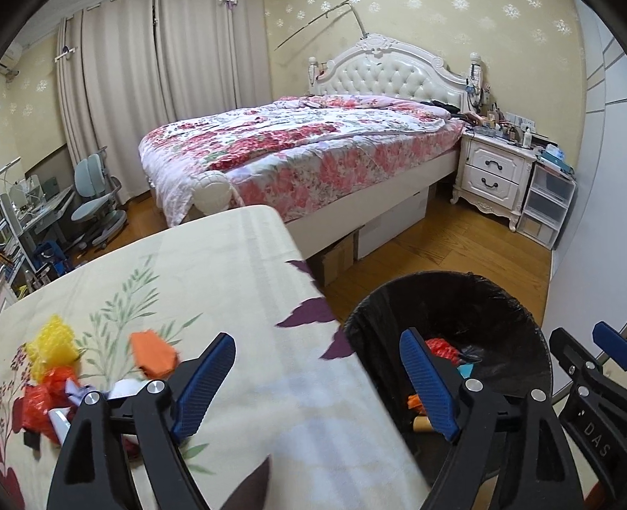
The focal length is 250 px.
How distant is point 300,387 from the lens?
6.02 inches

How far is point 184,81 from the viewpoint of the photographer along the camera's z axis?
199.6 centimetres

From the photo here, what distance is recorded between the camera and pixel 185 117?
2228mm

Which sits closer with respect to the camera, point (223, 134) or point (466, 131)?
point (223, 134)

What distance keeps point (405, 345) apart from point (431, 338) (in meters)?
0.284

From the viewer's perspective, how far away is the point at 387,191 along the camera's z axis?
103.8cm

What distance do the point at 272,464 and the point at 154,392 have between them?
0.096 meters

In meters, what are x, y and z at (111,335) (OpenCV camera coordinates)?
(-0.203, 0.077, 0.184)

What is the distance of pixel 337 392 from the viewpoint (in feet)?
0.490

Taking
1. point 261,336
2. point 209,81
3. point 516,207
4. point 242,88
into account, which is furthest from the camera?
point 242,88

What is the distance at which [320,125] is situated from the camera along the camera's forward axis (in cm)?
83.7

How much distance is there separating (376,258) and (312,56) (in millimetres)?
2624

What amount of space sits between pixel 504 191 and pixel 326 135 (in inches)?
51.33

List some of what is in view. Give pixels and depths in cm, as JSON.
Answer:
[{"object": "bench", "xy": [239, 288], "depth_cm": 22.9}]

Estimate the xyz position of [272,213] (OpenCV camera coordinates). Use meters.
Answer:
(-0.057, -0.059, 0.346)

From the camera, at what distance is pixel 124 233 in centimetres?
176.9

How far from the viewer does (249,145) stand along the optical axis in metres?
0.629

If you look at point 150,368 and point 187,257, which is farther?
point 187,257
